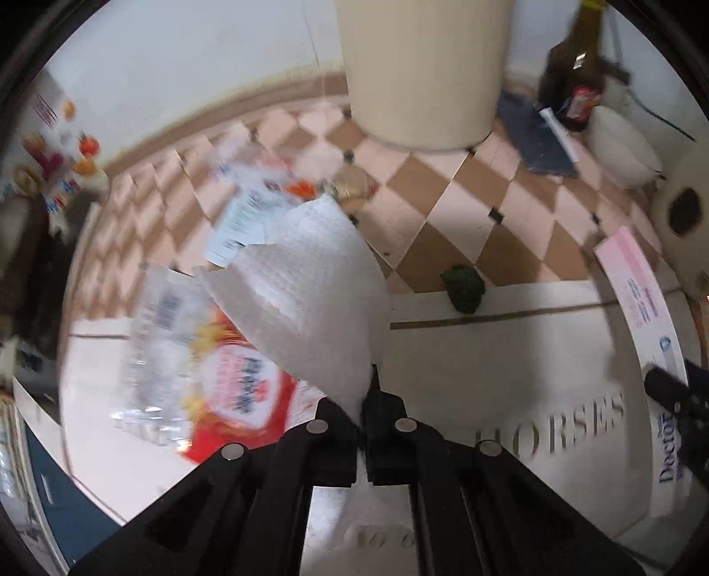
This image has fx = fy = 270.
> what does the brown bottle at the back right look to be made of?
Glass, by the look of it
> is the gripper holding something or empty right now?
It's holding a crumpled white tissue or paper towel between its black fingers.
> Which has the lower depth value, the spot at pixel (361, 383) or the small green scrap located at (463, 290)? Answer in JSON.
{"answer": "spot at pixel (361, 383)"}
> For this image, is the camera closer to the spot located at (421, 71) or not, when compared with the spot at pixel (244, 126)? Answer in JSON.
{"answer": true}
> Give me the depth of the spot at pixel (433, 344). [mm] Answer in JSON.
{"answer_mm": 190}
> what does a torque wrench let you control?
How tightly a fastener is turned
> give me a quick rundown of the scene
A black gripper is holding a white tissue over a white surface with a brown and pink diamond pattern at the back. Plastic wrappers, including a red and yellow one, lie to the left, with a small dark green lump near the middle. A cream container and a brown bottle stand at the back, and a long pink and white box is on the right.
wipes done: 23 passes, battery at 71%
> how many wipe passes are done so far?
23 passes
